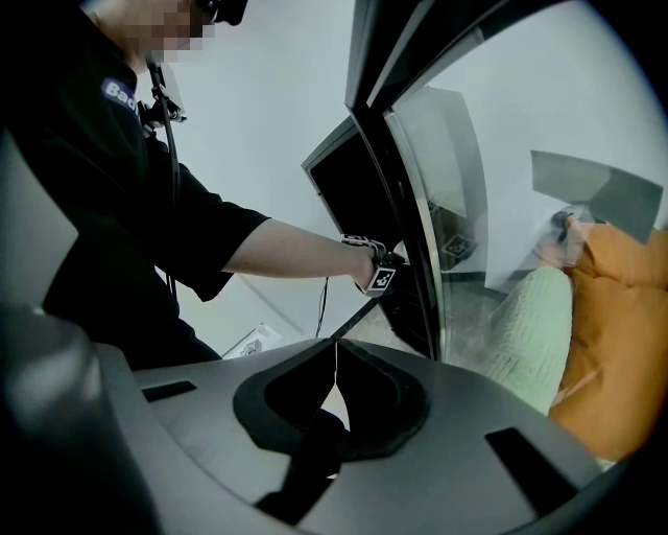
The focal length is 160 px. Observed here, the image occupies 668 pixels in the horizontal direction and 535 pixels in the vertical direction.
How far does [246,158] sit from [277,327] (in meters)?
0.969

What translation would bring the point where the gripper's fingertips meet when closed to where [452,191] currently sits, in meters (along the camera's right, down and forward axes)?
(0.116, -0.119, 0.013)

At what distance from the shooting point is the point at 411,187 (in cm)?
16.3

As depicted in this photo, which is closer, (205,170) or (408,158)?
(408,158)

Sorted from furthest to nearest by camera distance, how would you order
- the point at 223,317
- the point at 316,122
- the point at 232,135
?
1. the point at 223,317
2. the point at 316,122
3. the point at 232,135

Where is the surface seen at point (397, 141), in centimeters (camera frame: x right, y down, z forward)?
(6.5, -12.7, 13.5)

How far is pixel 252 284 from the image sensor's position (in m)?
0.799

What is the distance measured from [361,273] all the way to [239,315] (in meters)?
0.953

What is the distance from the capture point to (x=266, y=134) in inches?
23.75

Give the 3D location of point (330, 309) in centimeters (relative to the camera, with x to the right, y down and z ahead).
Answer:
(-3.1, 32.5, 108.0)

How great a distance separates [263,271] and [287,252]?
0.049m

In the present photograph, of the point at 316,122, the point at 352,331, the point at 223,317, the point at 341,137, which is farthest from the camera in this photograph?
the point at 352,331

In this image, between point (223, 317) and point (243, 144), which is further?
point (223, 317)

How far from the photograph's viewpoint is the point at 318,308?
3.403 feet

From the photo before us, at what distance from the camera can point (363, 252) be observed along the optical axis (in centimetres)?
32.3

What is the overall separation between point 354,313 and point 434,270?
3.432 feet

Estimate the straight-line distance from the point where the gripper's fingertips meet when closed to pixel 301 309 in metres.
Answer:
0.932

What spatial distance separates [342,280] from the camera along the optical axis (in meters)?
1.046

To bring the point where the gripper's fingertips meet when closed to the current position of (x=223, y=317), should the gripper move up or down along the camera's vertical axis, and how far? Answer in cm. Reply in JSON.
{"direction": "down", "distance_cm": 28.8}

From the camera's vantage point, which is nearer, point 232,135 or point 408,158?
point 408,158

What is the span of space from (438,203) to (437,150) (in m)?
0.059

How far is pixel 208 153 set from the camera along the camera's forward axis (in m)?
0.520

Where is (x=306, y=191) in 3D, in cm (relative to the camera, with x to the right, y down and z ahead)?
(-14.8, -37.4, 77.8)

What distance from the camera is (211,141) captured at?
0.507 meters

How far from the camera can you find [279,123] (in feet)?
1.989

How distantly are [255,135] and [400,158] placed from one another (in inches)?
31.48

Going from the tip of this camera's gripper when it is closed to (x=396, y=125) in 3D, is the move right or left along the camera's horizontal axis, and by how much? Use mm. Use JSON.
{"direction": "right", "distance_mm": 68}
